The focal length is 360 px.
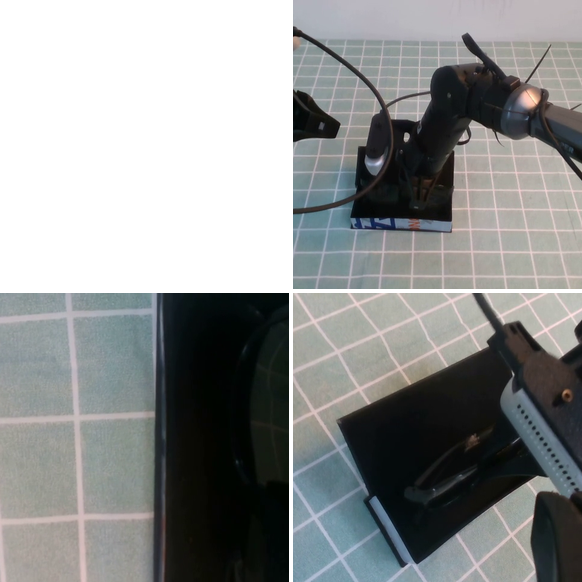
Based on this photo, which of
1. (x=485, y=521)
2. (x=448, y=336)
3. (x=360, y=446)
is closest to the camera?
(x=360, y=446)

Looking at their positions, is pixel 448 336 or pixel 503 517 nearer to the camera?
pixel 503 517

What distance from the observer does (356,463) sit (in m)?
0.275

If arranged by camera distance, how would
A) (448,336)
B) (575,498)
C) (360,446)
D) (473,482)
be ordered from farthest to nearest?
(448,336), (473,482), (360,446), (575,498)

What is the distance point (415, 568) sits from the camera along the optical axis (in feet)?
1.030

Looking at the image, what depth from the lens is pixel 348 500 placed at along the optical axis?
31.1cm

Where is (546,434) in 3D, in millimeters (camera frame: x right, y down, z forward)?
(55, -1, 187)

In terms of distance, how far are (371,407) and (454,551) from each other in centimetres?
15.2

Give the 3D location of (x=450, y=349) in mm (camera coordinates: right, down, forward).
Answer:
(14, -93, 390)

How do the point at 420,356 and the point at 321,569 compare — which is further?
the point at 420,356

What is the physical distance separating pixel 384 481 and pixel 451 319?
0.681 feet

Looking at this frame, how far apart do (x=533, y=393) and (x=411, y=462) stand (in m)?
0.135

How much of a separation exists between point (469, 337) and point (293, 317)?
0.588 feet

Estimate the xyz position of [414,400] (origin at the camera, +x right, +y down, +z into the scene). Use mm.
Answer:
(-18, -30, 291)

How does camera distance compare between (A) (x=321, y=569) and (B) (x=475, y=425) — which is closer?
(A) (x=321, y=569)

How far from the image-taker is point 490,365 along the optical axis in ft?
1.069

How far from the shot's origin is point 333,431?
1.063 feet

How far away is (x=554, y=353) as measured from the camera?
438 millimetres

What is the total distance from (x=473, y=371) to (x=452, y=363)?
0.074 meters

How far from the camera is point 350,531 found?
11.99 inches

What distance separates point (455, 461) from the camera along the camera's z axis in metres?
0.301

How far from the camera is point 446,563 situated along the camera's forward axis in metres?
0.324

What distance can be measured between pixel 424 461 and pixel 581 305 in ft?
1.053
